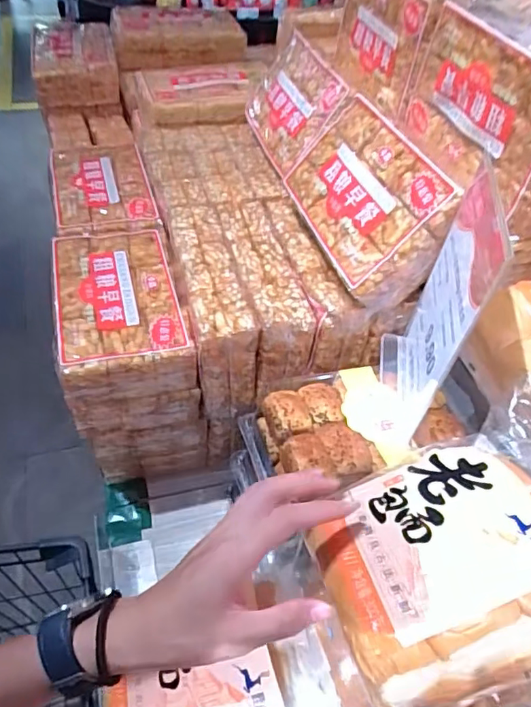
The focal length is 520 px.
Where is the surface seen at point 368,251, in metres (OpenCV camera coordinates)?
(0.103, -0.102, 0.532)

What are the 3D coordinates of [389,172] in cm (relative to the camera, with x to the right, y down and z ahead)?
(12.6, -18.6, 54.7)

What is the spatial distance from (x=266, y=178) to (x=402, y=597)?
0.586 m

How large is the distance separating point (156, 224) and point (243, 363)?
260mm

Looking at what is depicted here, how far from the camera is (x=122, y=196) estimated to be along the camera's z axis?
718 mm

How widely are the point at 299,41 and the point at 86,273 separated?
0.450 m

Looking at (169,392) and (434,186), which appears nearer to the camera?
(434,186)

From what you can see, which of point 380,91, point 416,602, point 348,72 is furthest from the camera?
point 348,72

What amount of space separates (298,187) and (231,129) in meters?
0.263

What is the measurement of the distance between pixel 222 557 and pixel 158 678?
0.131 m

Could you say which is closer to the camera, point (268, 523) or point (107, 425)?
point (268, 523)

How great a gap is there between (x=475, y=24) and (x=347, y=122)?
0.496 feet

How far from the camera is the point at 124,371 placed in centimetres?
52.0

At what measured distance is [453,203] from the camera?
18.96 inches

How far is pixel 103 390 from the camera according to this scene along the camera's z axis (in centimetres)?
53.0

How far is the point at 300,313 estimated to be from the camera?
55.2 centimetres

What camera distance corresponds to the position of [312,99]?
0.684 meters

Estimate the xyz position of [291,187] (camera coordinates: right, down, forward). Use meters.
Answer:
(0.030, -0.198, 0.632)

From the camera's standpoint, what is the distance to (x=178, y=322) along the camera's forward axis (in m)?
0.556

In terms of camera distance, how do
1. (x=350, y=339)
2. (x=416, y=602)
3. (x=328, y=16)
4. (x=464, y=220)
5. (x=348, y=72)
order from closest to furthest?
(x=416, y=602), (x=464, y=220), (x=350, y=339), (x=348, y=72), (x=328, y=16)

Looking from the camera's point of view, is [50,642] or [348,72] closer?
[50,642]

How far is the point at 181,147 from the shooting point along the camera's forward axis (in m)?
0.781

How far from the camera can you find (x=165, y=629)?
1.057ft
